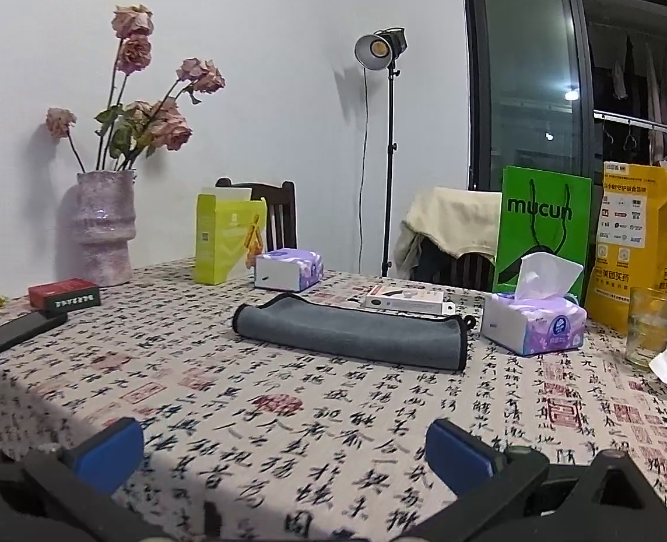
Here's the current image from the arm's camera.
what is distance of the point at (55, 403) to the camera
Give it in inches. -> roughly 13.1 inches
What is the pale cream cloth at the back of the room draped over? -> The back of a chair
i need the depth for the purple tissue pack at (534, 324)
Give it in inches. -> roughly 20.7 inches
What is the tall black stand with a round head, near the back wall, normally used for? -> It is normally used to light up a room or a scene for filming or photography.
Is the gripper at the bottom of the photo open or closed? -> It is open
What's the distance from my viewpoint to the point at (304, 60)? Give it in inches. -> roughly 66.3 inches
What is the distance between the camera and the point at (505, 53)? Give it in inches. -> roughly 80.9 inches
